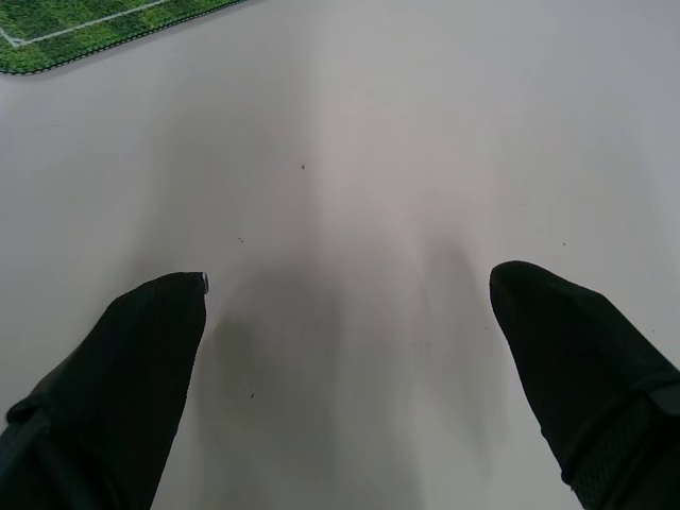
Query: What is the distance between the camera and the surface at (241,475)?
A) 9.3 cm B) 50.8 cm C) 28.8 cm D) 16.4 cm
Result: A
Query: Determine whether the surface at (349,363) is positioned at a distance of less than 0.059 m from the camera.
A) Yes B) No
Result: B
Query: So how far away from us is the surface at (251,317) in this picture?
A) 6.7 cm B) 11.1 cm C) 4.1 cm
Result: B
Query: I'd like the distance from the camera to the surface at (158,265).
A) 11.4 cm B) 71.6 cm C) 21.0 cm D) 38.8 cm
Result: A
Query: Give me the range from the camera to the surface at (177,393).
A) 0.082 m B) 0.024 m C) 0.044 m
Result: A
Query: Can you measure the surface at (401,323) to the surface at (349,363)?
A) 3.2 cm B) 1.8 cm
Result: B
